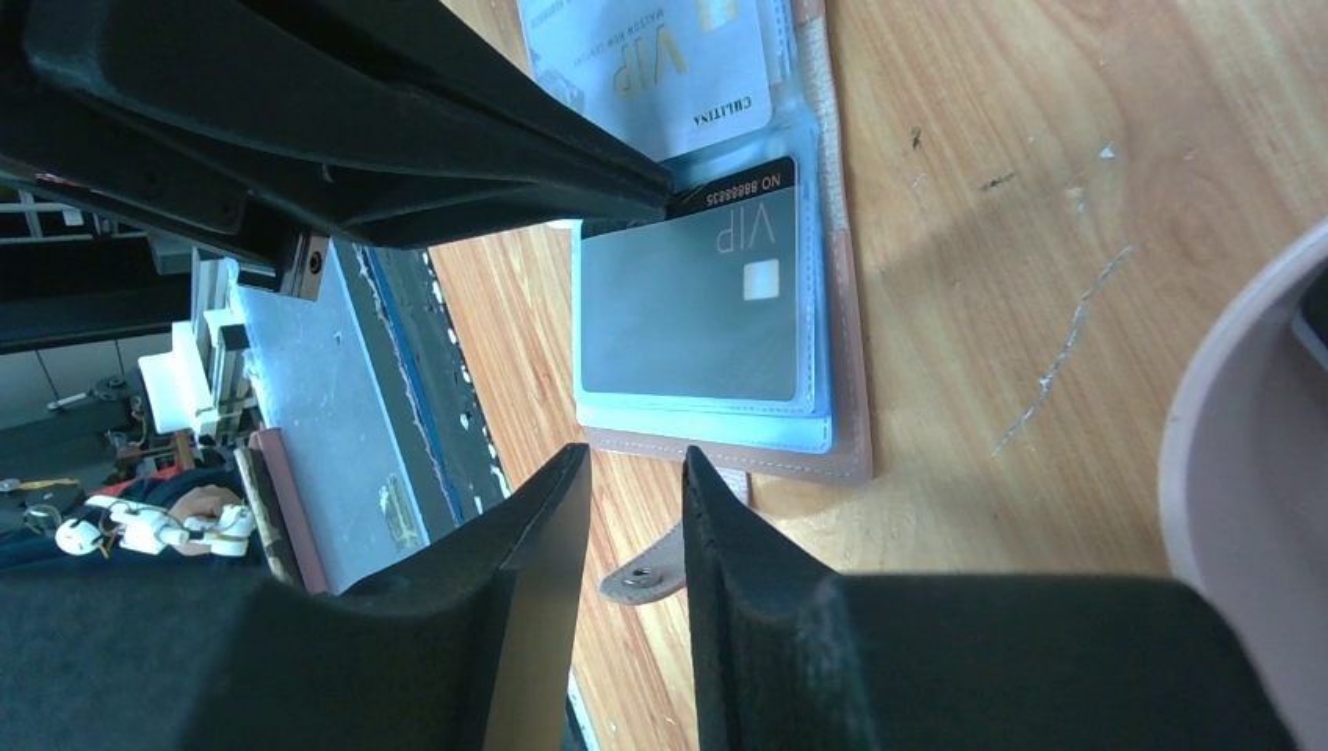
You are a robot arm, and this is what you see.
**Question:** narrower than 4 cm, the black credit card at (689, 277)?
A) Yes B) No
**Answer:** B

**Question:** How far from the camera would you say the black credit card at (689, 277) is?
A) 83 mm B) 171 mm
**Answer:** B

